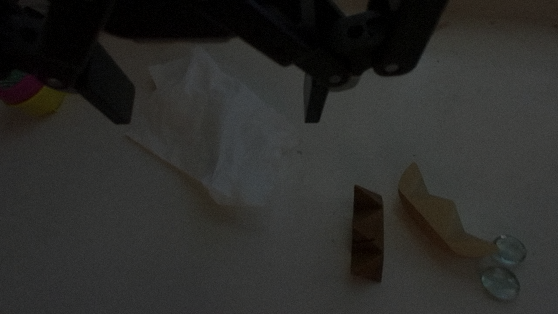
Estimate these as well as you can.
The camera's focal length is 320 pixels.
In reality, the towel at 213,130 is 10.0 centimeters wide.
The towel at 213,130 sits 28.0 centimeters from the camera.
